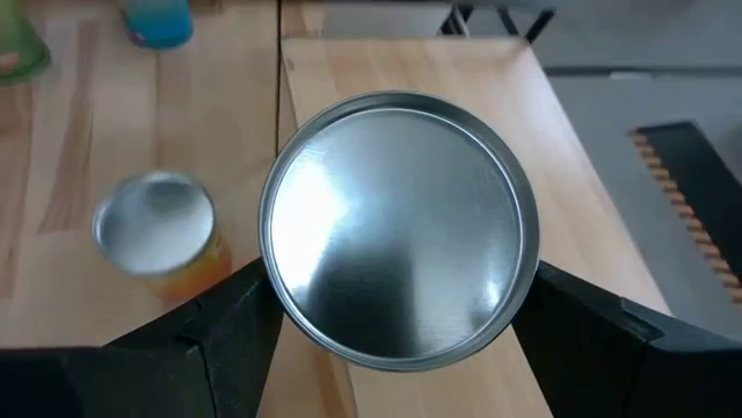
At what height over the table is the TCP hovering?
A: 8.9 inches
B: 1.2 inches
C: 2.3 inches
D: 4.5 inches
A
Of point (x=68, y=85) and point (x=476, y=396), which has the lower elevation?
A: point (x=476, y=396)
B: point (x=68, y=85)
B
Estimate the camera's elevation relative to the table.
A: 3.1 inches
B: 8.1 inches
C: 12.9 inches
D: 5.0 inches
C
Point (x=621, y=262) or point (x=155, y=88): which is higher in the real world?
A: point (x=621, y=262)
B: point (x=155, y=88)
A
